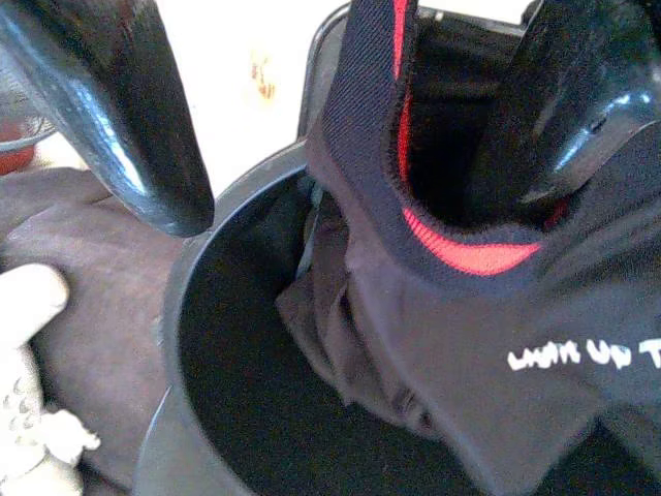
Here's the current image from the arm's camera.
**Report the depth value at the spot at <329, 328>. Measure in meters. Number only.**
0.302

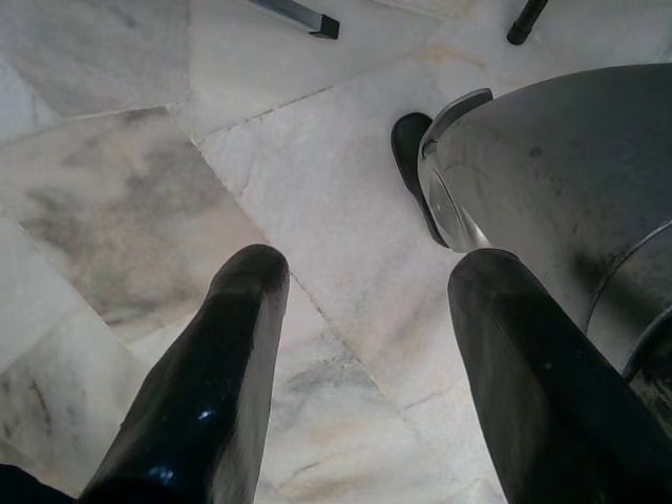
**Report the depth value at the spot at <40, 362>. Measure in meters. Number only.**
0.664

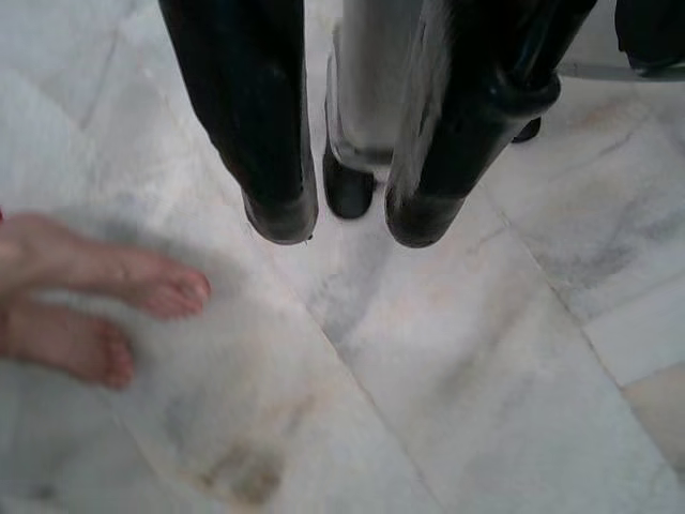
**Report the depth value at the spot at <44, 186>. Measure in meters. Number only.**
0.592

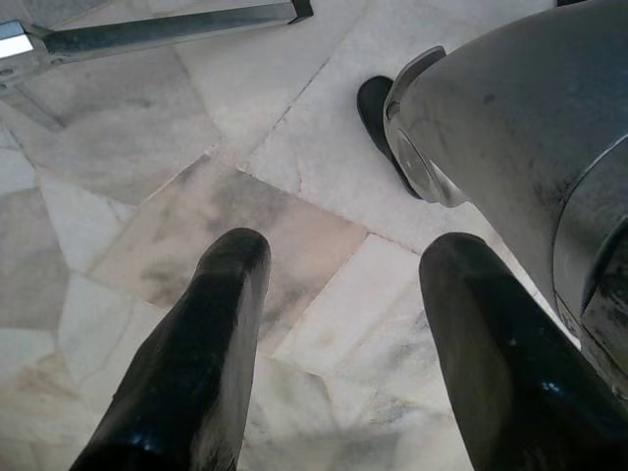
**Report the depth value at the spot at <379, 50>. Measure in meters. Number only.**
0.542

